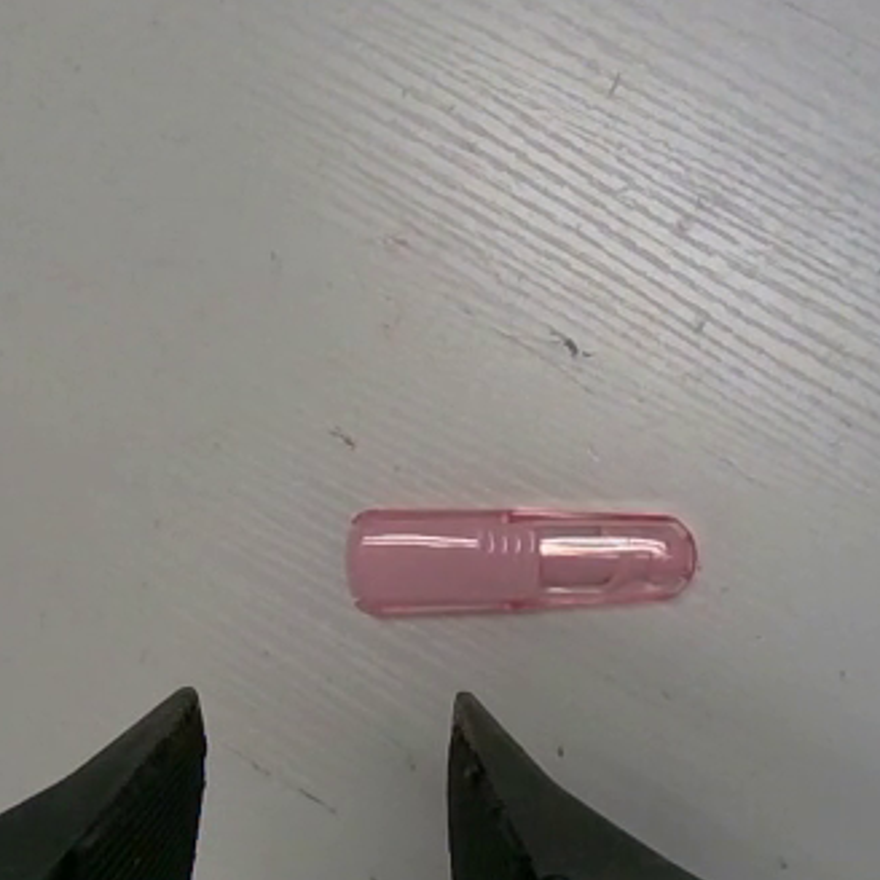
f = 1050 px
What's the physical length of the pink highlighter seen at (x=417, y=562)? Answer: 0.09 m
